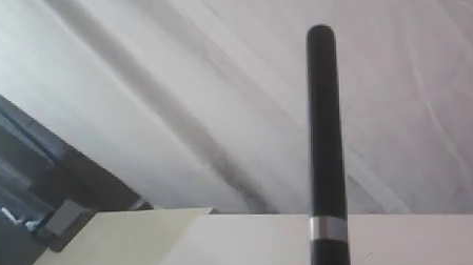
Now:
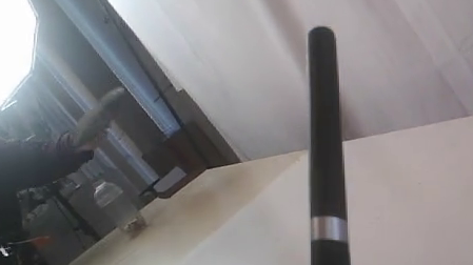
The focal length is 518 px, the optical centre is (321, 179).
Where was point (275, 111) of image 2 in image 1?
[157, 157]
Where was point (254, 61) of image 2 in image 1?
[119, 112]
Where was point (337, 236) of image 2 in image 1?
moved
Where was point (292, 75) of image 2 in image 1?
[164, 128]
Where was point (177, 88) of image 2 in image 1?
[45, 129]
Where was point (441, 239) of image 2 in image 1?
out of view
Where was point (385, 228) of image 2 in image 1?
out of view
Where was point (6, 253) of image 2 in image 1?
out of view
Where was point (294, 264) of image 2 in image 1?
out of view
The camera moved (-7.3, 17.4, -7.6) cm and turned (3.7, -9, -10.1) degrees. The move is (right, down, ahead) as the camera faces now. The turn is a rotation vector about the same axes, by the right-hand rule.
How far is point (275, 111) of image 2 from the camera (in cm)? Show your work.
Match in image 1: (157, 157)
Lens distortion: small
With the camera's turn undone = (157, 157) rotated by (-3.7, 9, 10.1) degrees = (246, 170)
Parallax in y = 170 - 111 = 59 px
Pixels from centre = 170 - 179 = -9 px
Depth = (focal length × move down - pixels from centre × move ahead) / parallax = (518 × 17.4 - (-9) × (-7.6)) / 59 = (9013.2 - 68.4) / 59 = 8944.8 / 59 = 151.6 cm
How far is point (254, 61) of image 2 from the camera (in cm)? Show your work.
Match in image 1: (119, 112)
Lens distortion: small
With the camera's turn undone = (119, 112) rotated by (-3.7, 9, 10.1) degrees = (220, 122)
Parallax in y = 122 - 61 = 61 px
Pixels from centre = 122 - 179 = -57 px
Depth = (focal length × move down - pixels from centre × move ahead) / parallax = (518 × 17.4 - (-57) × (-7.6)) / 61 = (9013.2 - 433.2) / 61 = 8580 / 61 = 140.7 cm
